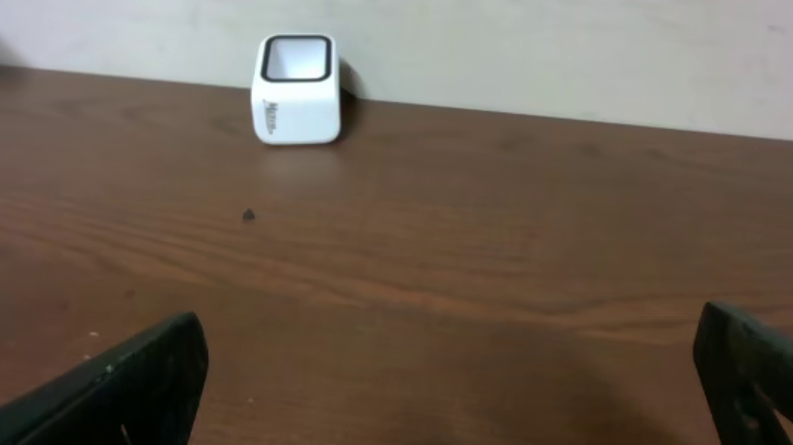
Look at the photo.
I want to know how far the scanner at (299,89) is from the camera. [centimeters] About 47.3 centimeters from the camera.
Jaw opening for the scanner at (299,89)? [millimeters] It's about 88 millimeters across.
